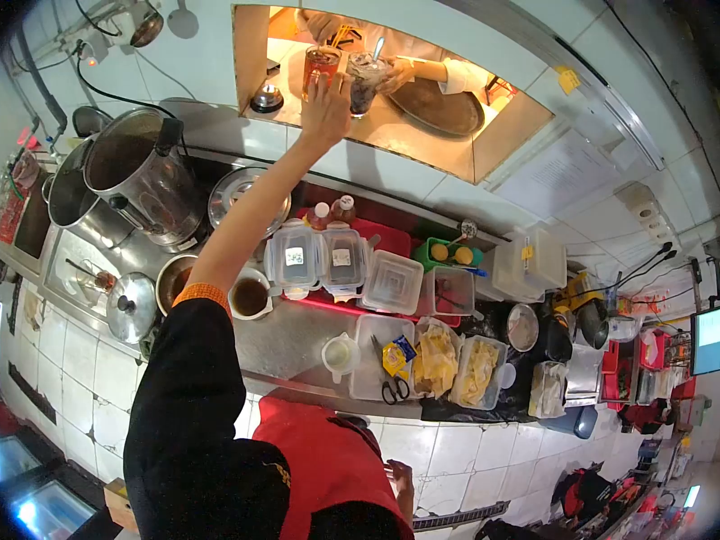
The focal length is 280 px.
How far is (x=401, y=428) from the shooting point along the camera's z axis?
1.525m

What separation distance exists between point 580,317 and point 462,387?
560 mm

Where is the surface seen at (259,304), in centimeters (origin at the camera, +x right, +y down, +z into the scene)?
(-23.5, 8.0, 61.8)

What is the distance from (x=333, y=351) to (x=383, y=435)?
3.734ft

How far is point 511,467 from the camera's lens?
1.657 m

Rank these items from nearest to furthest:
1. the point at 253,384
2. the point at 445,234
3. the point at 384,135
1. the point at 384,135
2. the point at 253,384
3. the point at 445,234

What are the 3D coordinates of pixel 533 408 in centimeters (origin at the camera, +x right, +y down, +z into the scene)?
(66.4, 53.5, 81.7)

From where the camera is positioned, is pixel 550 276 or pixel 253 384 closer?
pixel 550 276

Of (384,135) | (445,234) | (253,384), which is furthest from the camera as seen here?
(445,234)

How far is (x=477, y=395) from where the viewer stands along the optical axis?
826 millimetres

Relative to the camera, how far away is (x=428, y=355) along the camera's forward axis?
2.585ft

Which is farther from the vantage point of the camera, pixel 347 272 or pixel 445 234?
pixel 445 234

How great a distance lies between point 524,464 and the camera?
1.701 m

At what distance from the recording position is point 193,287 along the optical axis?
0.288 meters

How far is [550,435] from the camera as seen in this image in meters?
1.847

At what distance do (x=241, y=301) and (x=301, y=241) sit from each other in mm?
208

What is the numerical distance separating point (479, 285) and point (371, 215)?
0.401 metres

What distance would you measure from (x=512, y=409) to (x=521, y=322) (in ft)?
1.132

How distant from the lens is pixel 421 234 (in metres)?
0.822

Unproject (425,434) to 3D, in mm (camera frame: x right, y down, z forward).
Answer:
(422, 1086, 1569)

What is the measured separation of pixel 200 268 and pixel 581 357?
1.522m

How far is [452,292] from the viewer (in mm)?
833

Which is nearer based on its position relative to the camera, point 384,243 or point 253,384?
point 253,384
